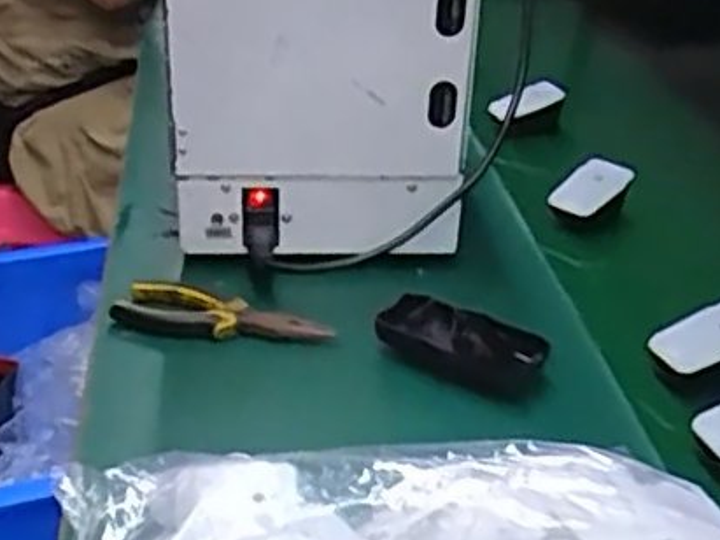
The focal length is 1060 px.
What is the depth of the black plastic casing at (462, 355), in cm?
70.0
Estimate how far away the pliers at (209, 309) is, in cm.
73.9
